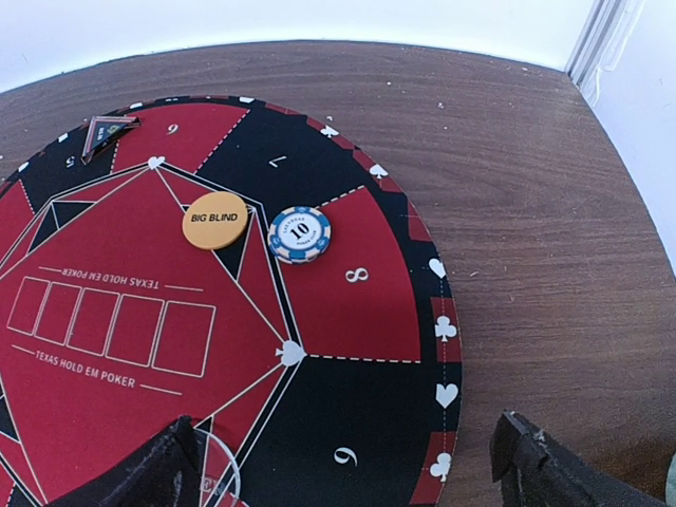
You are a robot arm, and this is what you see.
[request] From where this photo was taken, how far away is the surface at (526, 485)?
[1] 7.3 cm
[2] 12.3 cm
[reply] [1] 7.3 cm
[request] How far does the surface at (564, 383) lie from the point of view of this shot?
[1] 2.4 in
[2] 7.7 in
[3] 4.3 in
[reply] [2] 7.7 in
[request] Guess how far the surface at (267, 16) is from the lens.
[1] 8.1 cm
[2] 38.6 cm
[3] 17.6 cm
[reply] [2] 38.6 cm
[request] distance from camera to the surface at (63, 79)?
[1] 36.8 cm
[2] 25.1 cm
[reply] [1] 36.8 cm
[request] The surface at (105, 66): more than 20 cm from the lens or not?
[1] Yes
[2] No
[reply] [1] Yes
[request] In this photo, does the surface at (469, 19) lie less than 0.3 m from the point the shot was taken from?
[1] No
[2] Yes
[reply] [1] No
